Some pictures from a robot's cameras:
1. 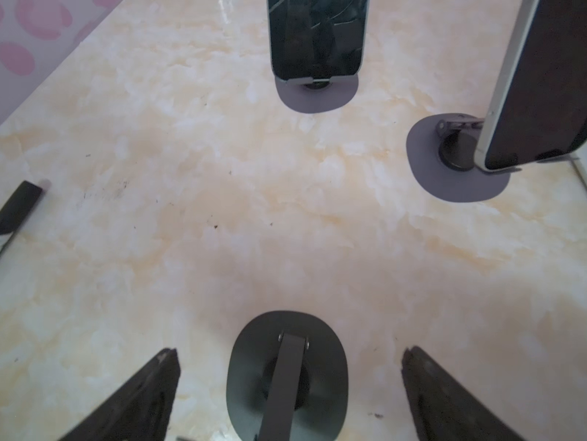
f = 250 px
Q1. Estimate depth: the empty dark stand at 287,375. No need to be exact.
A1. approximately 0.15 metres

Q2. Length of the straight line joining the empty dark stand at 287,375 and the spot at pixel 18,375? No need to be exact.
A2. approximately 0.20 metres

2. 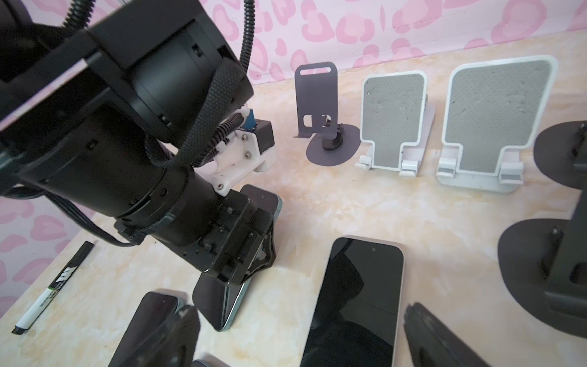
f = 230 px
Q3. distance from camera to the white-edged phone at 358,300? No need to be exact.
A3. approximately 0.20 metres

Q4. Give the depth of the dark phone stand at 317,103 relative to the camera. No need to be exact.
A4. approximately 0.29 metres

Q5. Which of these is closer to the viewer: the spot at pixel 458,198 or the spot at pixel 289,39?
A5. the spot at pixel 458,198

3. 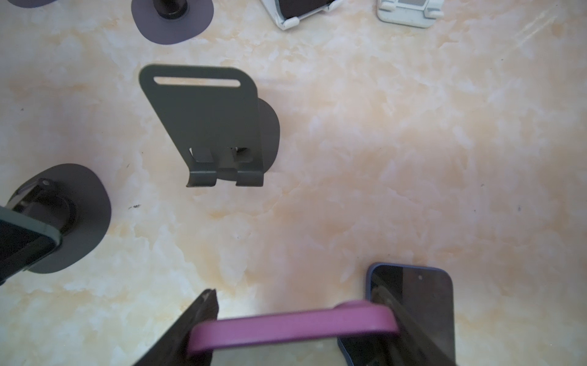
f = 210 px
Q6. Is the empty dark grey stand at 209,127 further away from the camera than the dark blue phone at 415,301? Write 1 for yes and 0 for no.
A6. 0

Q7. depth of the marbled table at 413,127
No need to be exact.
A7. approximately 0.21 metres

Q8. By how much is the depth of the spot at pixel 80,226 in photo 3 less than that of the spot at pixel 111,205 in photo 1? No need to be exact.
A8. 0.04 metres

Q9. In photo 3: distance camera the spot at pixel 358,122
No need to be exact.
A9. approximately 0.21 metres

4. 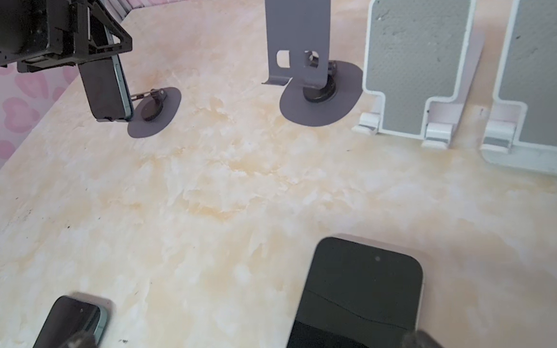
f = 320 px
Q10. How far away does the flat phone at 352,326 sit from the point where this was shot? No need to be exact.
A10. approximately 0.21 metres

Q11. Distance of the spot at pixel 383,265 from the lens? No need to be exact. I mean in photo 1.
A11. approximately 0.19 metres

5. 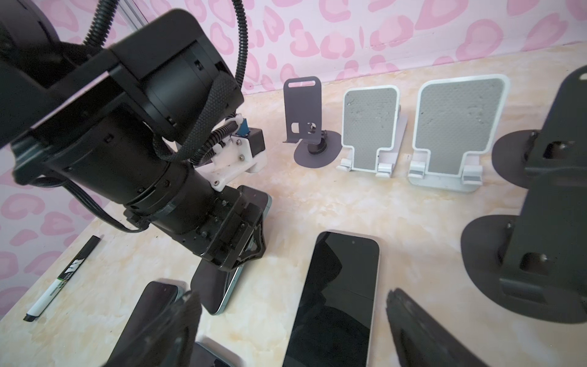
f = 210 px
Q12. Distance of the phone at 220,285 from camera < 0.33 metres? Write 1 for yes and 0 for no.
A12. 1

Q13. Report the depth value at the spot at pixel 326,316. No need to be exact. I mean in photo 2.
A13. approximately 0.20 metres

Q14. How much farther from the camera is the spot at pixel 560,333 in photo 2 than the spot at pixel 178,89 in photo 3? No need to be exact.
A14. 0.05 metres

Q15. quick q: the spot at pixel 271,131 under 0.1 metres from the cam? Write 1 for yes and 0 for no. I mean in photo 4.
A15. 0

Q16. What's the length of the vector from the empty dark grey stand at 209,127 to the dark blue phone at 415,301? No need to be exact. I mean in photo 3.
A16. approximately 0.20 metres

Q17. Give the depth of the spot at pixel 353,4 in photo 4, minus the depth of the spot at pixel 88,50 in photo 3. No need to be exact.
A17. 0.19 metres

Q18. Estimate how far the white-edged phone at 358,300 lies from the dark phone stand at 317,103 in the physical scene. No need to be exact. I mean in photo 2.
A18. approximately 0.21 metres

